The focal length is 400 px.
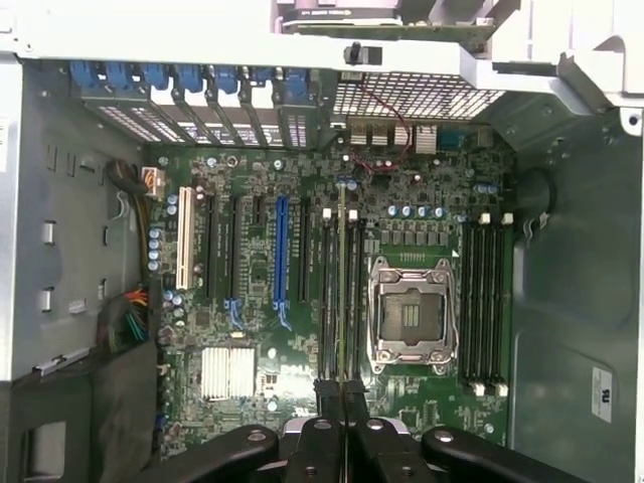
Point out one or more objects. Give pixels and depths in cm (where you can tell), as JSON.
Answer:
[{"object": "ram", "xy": [342, 263]}, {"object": "CPU socket", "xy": [408, 312], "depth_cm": 34.7}]

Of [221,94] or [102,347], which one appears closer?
[221,94]

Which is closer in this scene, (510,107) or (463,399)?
(510,107)

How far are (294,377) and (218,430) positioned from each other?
0.264 feet

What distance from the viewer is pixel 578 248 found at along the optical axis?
0.268 meters

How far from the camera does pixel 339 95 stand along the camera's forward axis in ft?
0.899

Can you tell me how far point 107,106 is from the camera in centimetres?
24.9

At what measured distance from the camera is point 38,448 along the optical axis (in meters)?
0.213

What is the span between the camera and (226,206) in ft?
1.138

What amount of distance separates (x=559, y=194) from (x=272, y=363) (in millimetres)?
267

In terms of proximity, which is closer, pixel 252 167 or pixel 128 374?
pixel 128 374

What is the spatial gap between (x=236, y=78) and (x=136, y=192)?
124mm

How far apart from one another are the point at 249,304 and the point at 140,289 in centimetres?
8.9

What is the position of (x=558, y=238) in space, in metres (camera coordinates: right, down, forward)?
(0.177, -0.005, 0.292)

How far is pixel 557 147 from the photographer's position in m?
0.278

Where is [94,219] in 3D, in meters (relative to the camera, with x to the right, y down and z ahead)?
(-0.157, -0.018, 0.272)

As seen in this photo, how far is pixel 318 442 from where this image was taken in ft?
0.321

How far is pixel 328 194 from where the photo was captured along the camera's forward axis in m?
0.350
